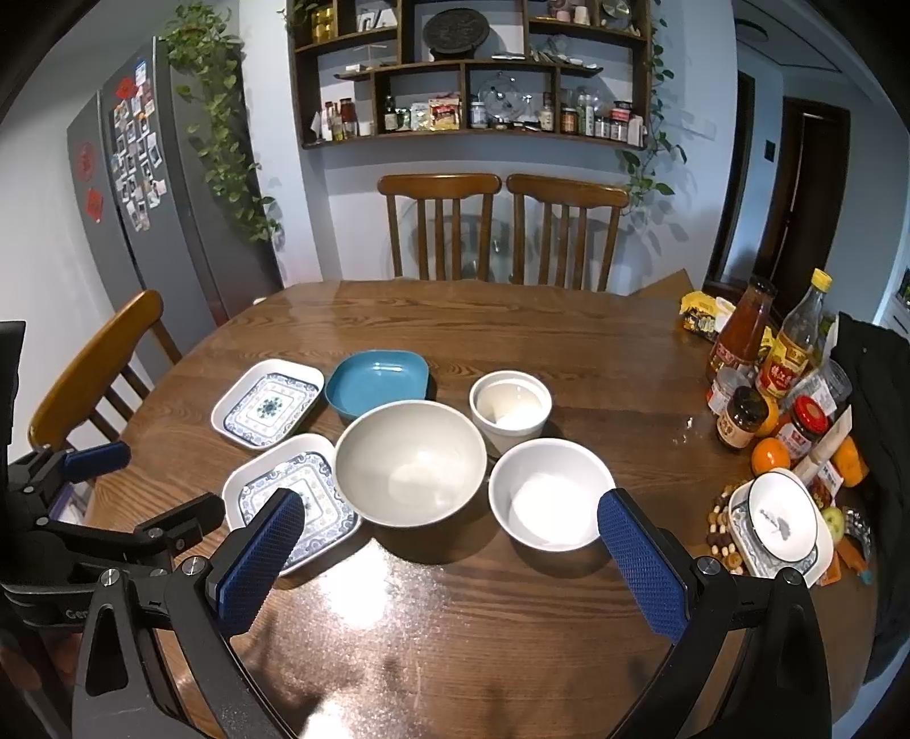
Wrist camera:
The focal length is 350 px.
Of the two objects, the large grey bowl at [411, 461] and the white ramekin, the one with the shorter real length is the white ramekin.
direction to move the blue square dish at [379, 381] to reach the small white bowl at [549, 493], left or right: right
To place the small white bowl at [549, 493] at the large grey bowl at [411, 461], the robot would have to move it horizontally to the left in the image.
